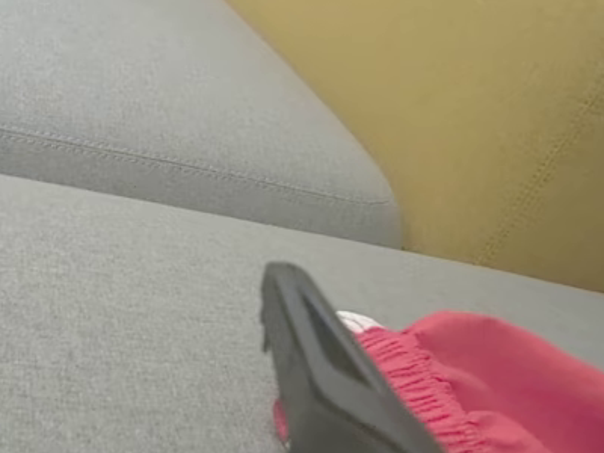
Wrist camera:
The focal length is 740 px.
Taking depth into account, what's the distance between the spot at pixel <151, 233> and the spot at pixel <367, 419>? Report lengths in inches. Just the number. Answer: 13.2
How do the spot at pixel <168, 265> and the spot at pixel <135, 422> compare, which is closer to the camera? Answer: spot at pixel <135, 422>
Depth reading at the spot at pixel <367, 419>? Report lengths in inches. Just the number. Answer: 3.2
